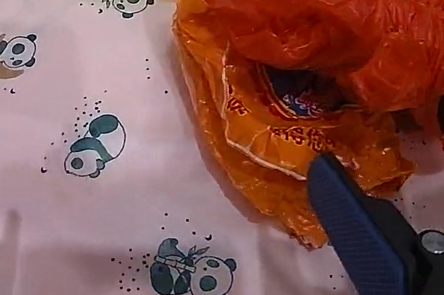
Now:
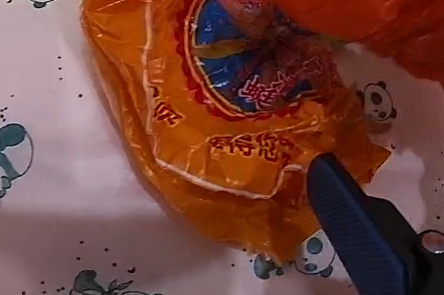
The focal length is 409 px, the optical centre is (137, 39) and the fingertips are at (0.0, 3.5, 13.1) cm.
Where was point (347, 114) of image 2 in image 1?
[382, 126]
